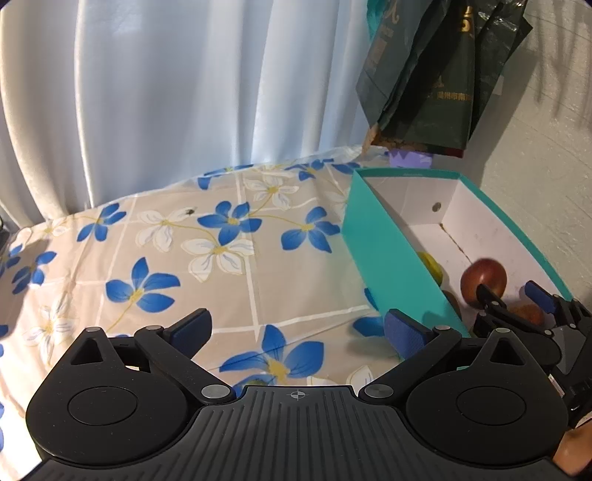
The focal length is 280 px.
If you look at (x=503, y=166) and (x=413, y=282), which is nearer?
(x=413, y=282)

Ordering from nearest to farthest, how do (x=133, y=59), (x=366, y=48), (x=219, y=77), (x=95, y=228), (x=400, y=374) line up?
(x=400, y=374), (x=133, y=59), (x=95, y=228), (x=219, y=77), (x=366, y=48)

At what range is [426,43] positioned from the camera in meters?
0.258

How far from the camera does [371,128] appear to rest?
17.32 inches

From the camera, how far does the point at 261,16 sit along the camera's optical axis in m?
0.371

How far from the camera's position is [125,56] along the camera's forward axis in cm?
30.6

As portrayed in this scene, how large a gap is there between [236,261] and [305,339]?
0.144 m

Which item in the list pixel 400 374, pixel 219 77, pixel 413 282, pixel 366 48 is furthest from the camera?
pixel 366 48

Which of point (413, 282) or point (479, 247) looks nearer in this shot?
point (413, 282)

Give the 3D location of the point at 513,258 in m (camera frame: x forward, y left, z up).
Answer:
(0.307, -0.311, -0.021)

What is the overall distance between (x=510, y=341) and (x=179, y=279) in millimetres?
347

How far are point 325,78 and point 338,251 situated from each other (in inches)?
14.21

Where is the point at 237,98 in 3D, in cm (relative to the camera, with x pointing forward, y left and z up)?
(46.7, 11.3, 27.8)

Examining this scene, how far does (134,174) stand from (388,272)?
47.4cm

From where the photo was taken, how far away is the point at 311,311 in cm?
31.5

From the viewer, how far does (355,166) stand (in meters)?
0.607

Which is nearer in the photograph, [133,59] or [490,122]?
[133,59]

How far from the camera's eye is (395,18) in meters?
0.301

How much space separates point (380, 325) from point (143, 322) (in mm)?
279

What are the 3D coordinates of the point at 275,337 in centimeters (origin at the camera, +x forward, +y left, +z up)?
(28.7, 2.3, -10.0)

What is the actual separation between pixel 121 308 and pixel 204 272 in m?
0.122

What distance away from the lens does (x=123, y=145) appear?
40.8 cm

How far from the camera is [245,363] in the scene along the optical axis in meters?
0.260
